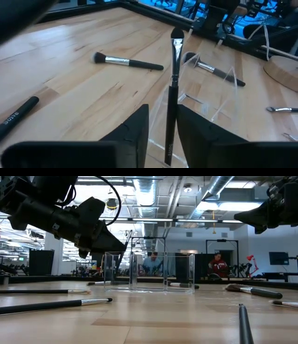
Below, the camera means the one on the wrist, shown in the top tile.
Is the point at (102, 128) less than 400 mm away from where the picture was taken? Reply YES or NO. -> YES
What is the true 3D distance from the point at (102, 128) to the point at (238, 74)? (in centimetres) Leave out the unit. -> 35.3
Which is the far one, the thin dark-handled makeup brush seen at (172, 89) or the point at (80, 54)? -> point at (80, 54)
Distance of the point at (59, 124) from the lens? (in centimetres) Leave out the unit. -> 18.4
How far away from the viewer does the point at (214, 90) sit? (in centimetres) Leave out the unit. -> 30.9
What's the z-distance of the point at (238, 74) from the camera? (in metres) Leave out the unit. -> 0.383
